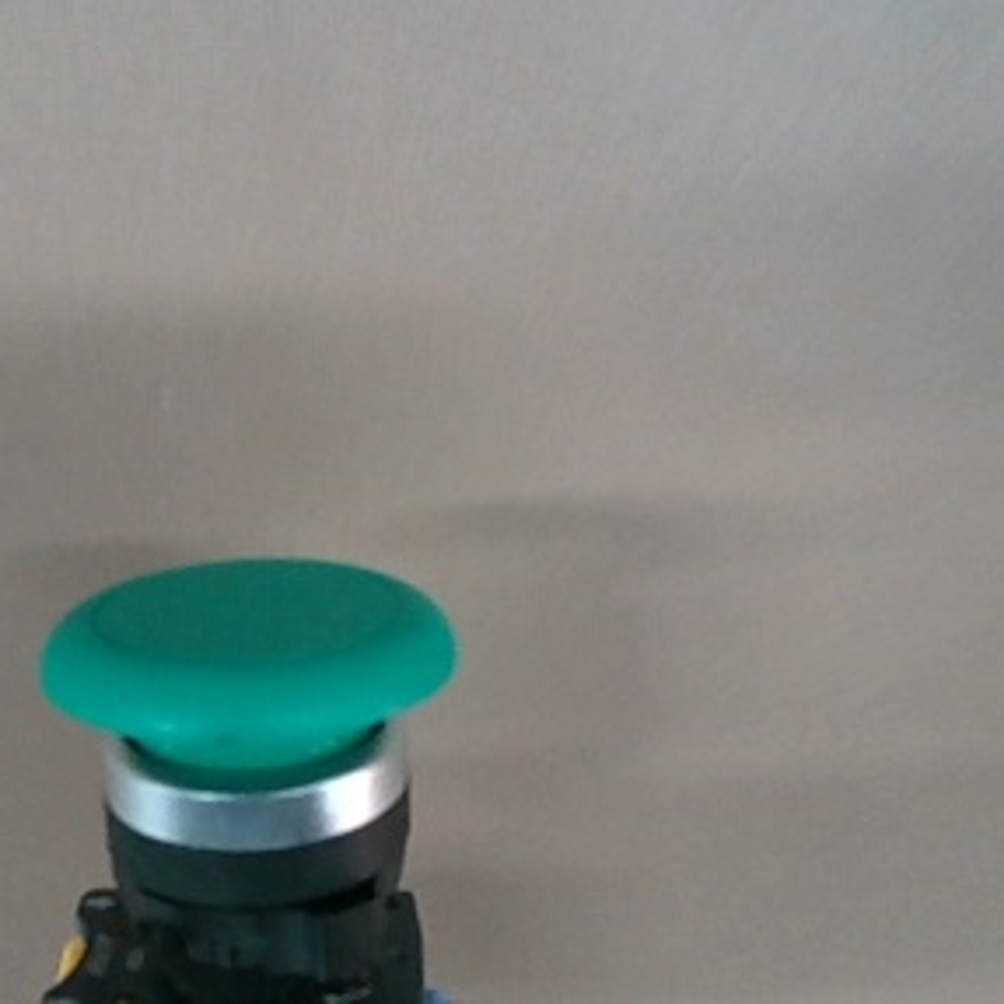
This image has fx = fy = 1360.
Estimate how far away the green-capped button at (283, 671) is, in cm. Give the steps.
Physical span: about 3.8 cm
Edges: (43, 671), (449, 671)
Span in pixels = 449 - 43 = 406 px
Distance from the camera = focal length * physical span / span in pixels = 1360 * 3.8 / 406 = 12.7 cm
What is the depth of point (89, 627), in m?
0.133
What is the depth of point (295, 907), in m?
0.124
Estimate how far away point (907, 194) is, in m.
0.171
